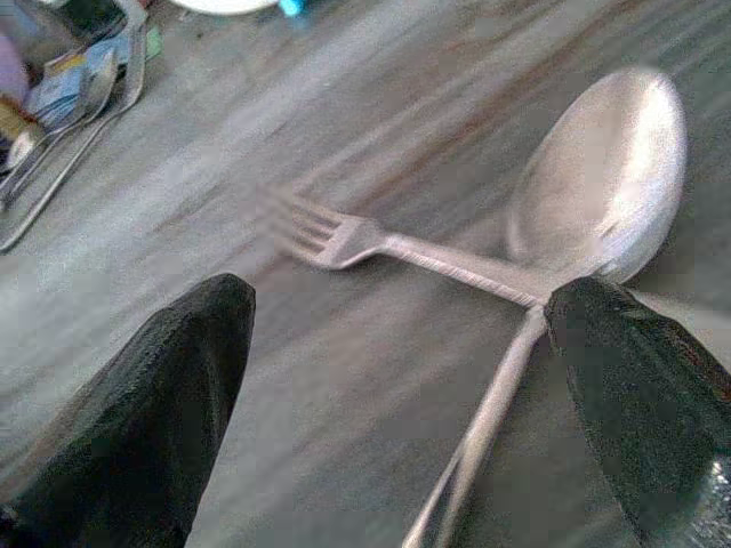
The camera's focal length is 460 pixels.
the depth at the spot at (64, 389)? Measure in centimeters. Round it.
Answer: 19 cm.
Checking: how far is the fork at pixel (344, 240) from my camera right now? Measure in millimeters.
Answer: 167 mm.
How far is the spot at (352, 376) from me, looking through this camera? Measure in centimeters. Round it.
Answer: 14 cm.
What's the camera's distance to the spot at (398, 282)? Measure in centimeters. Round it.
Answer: 15 cm.
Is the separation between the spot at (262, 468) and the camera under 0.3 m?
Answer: Yes.
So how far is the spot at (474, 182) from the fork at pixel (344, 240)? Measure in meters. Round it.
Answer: 0.05 m.
